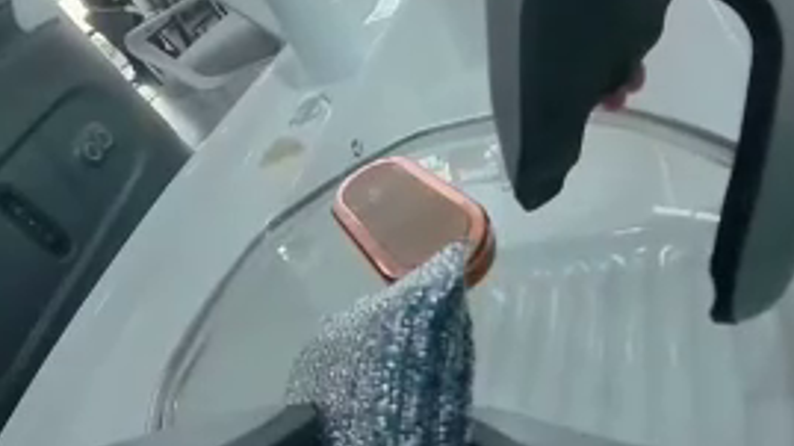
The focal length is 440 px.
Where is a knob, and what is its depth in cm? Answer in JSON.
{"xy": [408, 220], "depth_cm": 13.6}
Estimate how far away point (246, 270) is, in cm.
27.4
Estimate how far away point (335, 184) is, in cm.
30.9
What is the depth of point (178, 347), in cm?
23.2
